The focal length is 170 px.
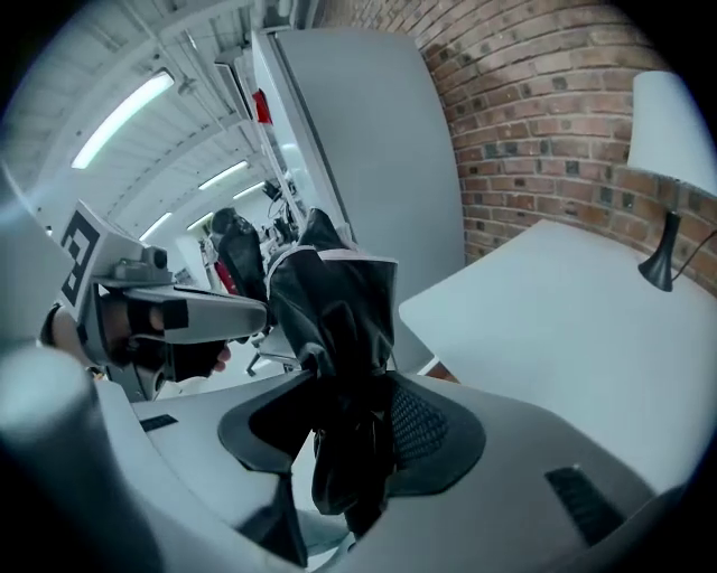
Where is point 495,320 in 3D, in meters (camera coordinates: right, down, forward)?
(0.199, 0.049, 0.195)

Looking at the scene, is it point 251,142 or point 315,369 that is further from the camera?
point 251,142

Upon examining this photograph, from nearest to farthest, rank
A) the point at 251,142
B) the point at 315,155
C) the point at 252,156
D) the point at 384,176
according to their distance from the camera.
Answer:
the point at 315,155
the point at 384,176
the point at 251,142
the point at 252,156

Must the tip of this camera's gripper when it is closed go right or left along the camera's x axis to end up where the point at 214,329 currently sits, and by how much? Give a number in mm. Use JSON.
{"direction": "left", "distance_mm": 92}

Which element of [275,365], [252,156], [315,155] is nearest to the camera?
[315,155]

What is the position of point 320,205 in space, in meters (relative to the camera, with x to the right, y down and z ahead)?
(-0.093, -0.226, 0.443)

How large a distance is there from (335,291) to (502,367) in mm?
209

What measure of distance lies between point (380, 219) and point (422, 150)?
28.5cm

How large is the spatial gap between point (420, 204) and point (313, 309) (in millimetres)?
571

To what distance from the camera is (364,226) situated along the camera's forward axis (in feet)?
1.59

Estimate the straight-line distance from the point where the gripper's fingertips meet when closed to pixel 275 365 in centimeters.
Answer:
153.3

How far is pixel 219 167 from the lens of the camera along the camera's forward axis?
2697mm

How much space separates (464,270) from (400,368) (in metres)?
0.71

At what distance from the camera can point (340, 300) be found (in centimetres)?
9.1

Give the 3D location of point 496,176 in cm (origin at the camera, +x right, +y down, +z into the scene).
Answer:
(50.9, -39.2, 43.4)

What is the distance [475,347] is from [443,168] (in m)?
0.61

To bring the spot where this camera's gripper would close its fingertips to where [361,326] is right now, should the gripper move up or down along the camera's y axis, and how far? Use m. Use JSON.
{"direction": "up", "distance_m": 0.030}

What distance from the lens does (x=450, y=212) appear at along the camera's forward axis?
571 mm

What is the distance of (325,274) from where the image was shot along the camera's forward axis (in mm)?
91

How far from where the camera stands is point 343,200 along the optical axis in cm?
43.5

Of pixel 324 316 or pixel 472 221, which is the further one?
pixel 472 221

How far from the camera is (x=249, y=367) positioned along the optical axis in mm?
1241

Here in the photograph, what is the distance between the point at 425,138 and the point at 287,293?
2.144ft

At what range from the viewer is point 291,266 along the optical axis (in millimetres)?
85

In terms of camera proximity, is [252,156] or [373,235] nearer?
[373,235]

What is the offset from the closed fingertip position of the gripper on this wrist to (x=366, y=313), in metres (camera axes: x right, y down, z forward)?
(0.014, -0.037, -0.011)

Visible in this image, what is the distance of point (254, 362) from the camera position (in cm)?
125.2
